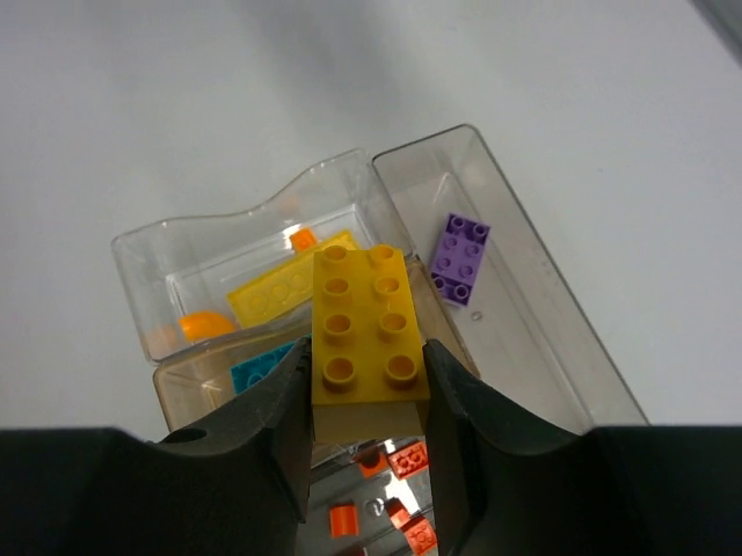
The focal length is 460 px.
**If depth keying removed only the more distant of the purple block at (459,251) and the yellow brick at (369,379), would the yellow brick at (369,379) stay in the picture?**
yes

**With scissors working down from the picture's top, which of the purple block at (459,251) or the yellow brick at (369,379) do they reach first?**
the purple block

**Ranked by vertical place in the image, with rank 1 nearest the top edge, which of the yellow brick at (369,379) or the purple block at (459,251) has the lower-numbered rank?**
the purple block

